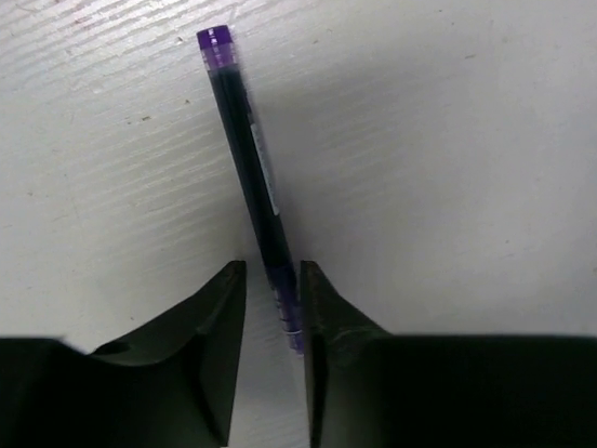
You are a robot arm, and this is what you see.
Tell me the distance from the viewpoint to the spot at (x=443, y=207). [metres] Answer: 0.150
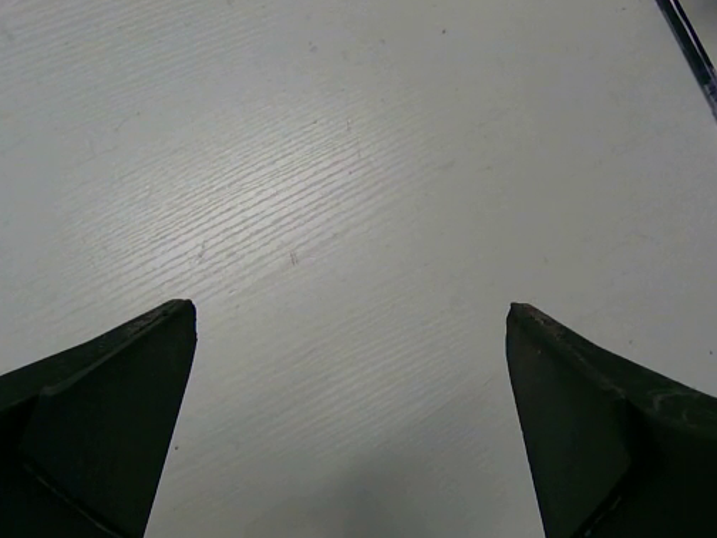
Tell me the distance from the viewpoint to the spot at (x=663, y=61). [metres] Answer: 0.347
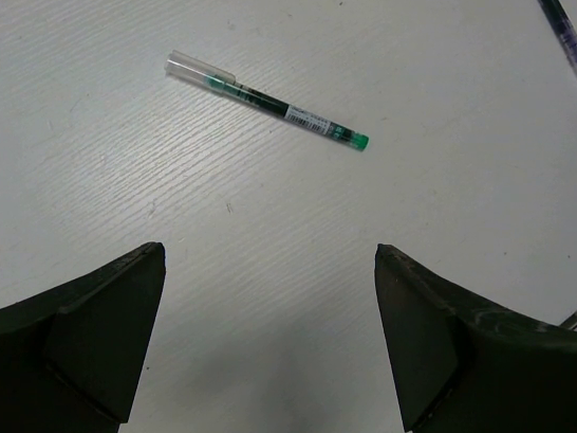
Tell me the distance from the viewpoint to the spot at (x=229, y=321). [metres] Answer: 0.266
